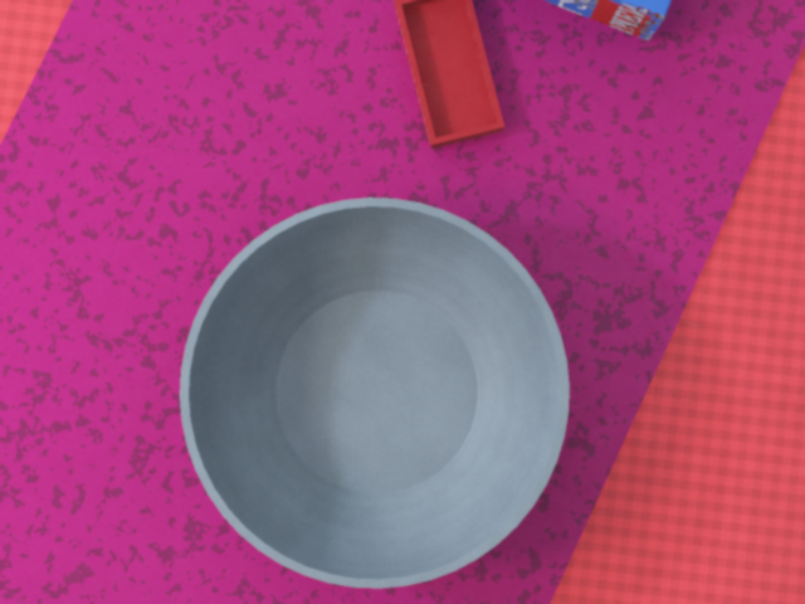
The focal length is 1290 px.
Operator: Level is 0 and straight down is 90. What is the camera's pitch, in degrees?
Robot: about 86 degrees
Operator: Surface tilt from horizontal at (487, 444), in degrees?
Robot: about 39 degrees
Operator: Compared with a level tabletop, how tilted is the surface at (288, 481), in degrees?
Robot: about 40 degrees
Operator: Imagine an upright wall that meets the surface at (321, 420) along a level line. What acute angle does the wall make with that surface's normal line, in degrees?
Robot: about 0 degrees
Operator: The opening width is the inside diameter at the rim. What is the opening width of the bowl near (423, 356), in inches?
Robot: about 6.5 inches
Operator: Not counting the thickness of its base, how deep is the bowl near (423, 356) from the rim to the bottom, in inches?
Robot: about 2.1 inches
